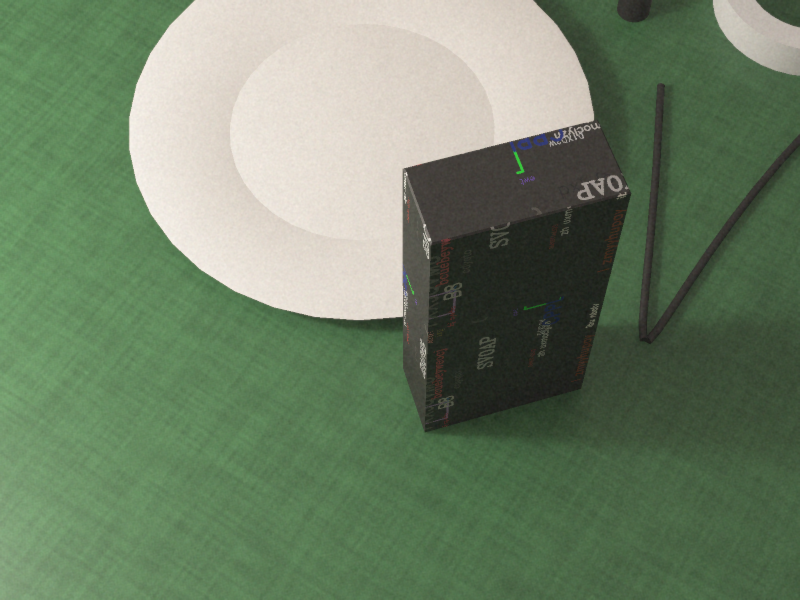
How far is the box at pixel [507, 270] from where the picture was taken? Answer in a sentence.
The box at pixel [507, 270] sits 604 millimeters from the camera.

How far is the spot at [288, 289] from where the picture was taken? Answer in a sentence.
The spot at [288, 289] appears at a camera distance of 757 millimeters.

I need to know: is the plate at pixel [331, 131] over 500 millimeters from the camera? Write 1 for yes and 0 for no.
1

